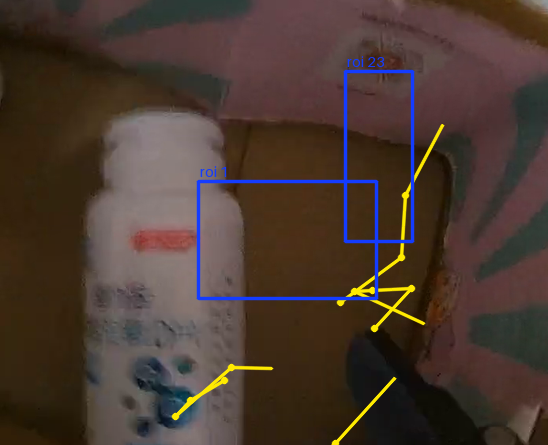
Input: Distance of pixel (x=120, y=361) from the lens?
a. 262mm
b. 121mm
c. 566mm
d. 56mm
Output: b. 121mm
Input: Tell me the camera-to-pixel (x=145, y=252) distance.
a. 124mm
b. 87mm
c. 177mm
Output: a. 124mm
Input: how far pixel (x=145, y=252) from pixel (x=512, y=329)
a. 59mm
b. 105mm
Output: b. 105mm
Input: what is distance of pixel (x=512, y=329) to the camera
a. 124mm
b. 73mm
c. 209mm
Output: a. 124mm
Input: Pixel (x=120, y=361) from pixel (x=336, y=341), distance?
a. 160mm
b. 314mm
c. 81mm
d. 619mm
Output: c. 81mm
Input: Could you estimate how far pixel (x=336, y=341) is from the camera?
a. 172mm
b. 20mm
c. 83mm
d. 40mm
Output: a. 172mm
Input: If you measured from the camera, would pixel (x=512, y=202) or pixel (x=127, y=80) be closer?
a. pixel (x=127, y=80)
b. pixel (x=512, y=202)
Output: b. pixel (x=512, y=202)
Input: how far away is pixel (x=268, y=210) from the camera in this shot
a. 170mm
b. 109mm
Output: a. 170mm
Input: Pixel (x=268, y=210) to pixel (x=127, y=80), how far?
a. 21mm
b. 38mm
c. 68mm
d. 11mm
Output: c. 68mm
